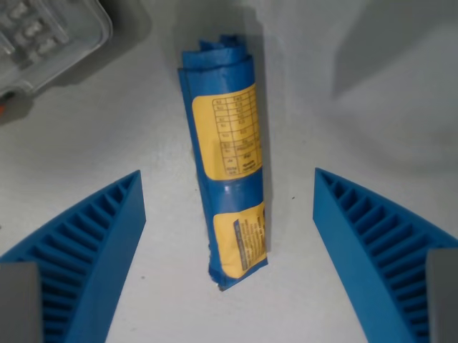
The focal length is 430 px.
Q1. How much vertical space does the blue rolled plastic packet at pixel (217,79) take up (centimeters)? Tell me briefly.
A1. Its top is 2.9 centimetres up.

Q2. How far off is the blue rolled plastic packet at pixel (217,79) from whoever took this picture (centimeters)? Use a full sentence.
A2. The camera is 21.6 centimetres from the blue rolled plastic packet at pixel (217,79).

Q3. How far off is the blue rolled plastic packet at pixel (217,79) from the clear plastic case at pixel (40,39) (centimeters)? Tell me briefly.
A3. approx 9.0 centimetres

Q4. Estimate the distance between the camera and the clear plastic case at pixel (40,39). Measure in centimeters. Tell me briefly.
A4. Roughly 21.7 centimetres.

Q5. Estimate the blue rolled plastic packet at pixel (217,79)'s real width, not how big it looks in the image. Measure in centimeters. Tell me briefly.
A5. Somewhere near 3.7 centimetres.

